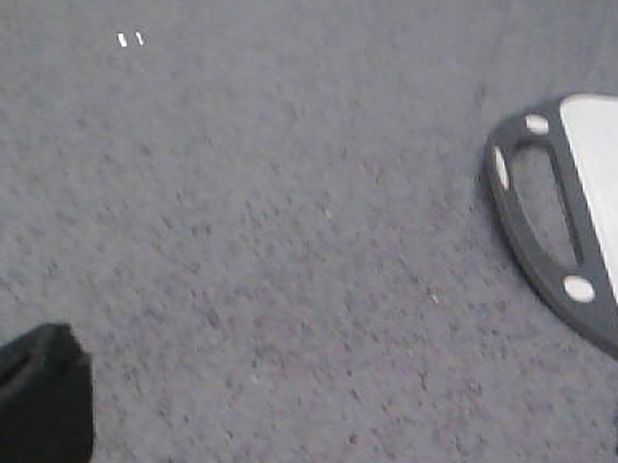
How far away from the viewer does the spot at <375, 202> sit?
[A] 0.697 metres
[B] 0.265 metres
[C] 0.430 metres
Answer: [C] 0.430 metres
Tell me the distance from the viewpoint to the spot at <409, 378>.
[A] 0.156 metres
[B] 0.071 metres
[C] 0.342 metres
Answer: [C] 0.342 metres
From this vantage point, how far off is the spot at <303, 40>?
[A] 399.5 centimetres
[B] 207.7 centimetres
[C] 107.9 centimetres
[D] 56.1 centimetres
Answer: [D] 56.1 centimetres
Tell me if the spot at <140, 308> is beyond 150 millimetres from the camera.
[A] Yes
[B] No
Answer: [A] Yes
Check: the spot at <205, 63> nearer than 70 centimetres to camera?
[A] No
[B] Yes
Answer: [B] Yes
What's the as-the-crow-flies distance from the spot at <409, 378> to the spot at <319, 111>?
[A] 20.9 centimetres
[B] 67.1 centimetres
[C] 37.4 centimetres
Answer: [A] 20.9 centimetres
